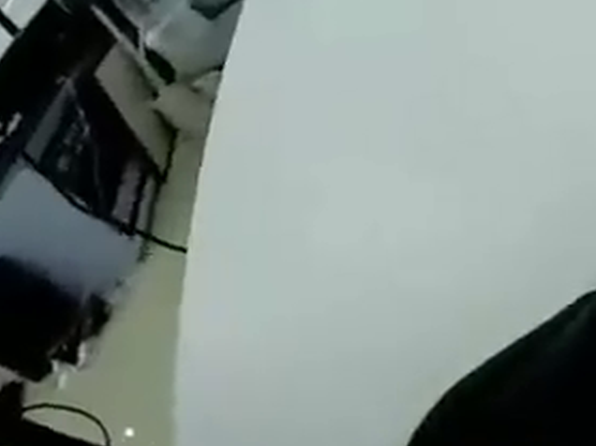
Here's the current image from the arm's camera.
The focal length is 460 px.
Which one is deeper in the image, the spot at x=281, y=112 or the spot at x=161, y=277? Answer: the spot at x=161, y=277
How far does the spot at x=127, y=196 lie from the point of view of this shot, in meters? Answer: 1.93 m
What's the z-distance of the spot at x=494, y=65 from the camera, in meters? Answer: 0.23 m
